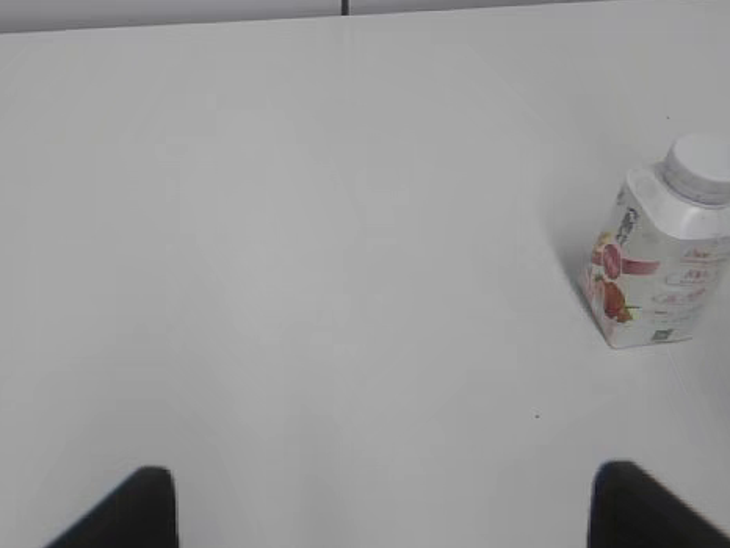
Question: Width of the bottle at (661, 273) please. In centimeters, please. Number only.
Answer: 4.4

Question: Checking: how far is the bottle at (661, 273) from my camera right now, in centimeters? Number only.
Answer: 28.0

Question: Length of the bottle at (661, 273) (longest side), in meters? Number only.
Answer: 0.090

